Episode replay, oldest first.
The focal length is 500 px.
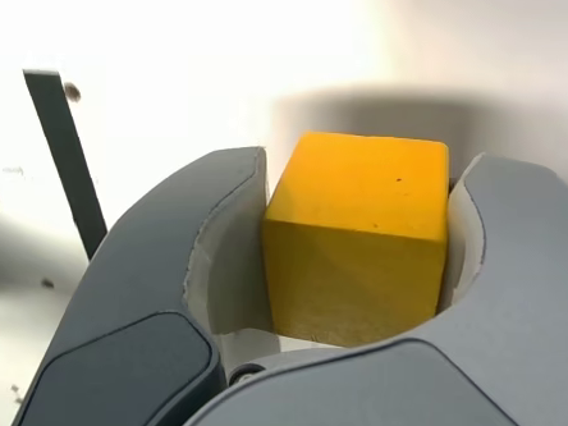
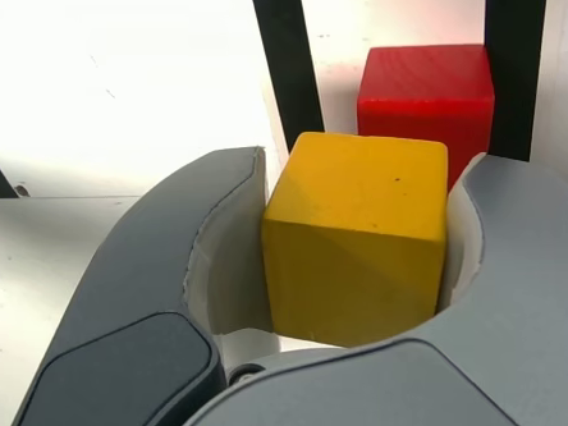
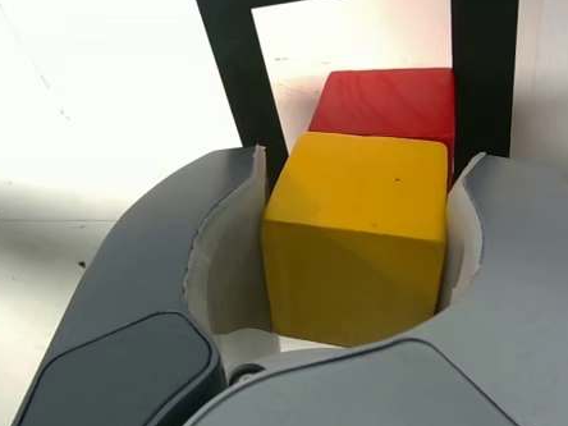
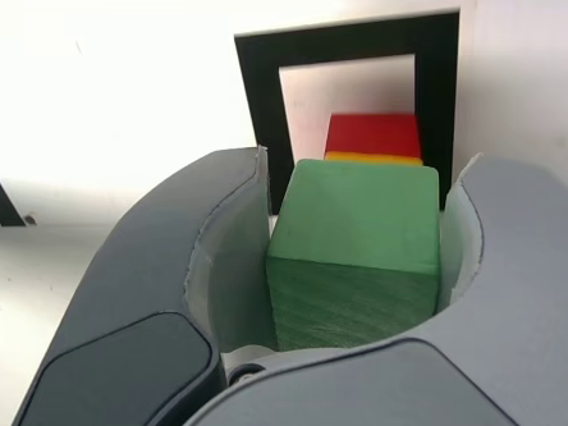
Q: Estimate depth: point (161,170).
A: Maybe 28.0cm.
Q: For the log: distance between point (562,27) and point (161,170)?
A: My estimate is 20.4cm.
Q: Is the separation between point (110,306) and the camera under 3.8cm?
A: no
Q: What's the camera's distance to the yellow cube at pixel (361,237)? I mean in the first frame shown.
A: The yellow cube at pixel (361,237) sits about 10.2cm away.
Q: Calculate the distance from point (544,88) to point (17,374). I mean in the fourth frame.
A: I get 47.9cm.
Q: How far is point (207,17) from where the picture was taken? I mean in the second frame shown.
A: 18.9cm.
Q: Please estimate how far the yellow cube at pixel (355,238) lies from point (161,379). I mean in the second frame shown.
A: 5.1cm
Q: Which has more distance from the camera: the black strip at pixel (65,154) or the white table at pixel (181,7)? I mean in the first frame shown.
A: The black strip is the farther one.
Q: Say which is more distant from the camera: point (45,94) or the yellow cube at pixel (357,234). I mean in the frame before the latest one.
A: Probably point (45,94).
